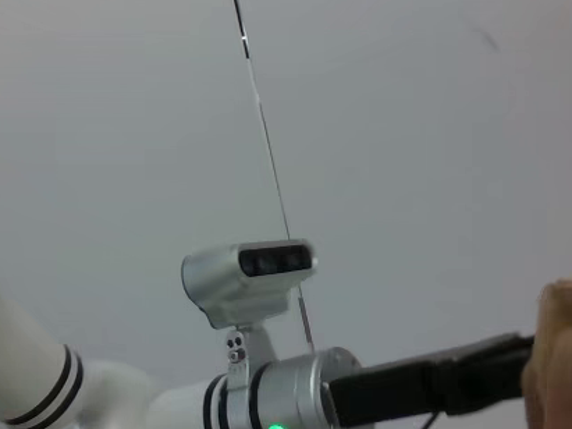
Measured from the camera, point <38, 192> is 0.787 m away.
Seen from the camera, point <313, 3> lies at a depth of 0.821 m.
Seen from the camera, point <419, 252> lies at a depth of 0.821 m.
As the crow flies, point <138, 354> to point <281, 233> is 0.177 m.
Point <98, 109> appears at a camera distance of 0.796 m.
